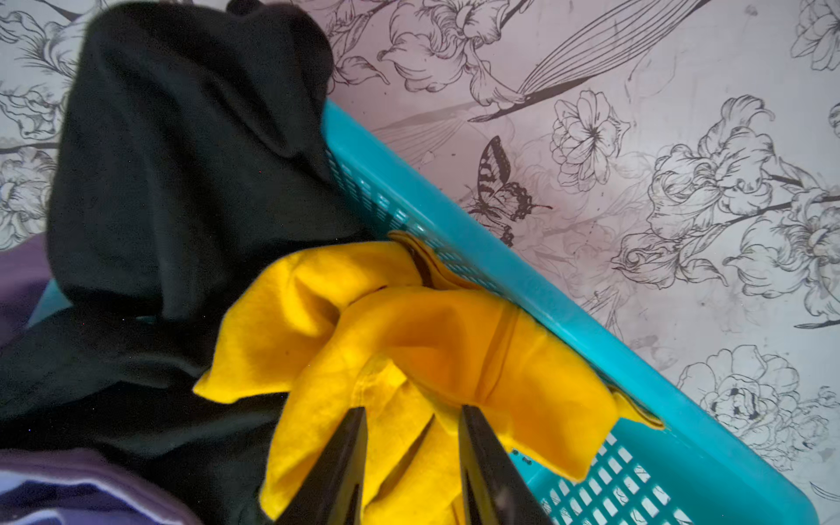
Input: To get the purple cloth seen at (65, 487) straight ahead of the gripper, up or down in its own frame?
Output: down
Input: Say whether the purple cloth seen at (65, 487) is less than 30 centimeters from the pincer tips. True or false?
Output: true
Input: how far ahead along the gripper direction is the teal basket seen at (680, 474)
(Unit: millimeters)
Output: 47 millimeters
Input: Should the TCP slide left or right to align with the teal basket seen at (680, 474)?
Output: right
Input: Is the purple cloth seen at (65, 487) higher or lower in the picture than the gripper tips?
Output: lower
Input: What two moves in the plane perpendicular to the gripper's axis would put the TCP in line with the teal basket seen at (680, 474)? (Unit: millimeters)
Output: right: 167 millimeters, down: 108 millimeters
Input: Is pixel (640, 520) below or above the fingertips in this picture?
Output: below
